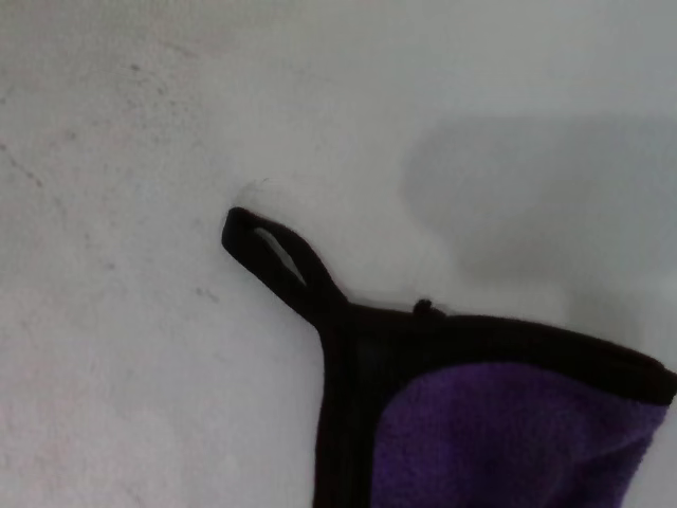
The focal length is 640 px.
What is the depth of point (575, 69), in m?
0.24
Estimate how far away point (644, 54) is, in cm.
24.9
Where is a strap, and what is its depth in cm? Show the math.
Location: (288, 267)
Edges: (228, 213), (338, 309)
Size in pixels = √((338 − 228)² + (309 − 213)²) = 146 px
True size ≈ 4.7 cm
Distance from the camera = focal length × true size / size in pixels = 640 × 4.7 / 146 = 20.6 cm
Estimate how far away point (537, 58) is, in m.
0.24
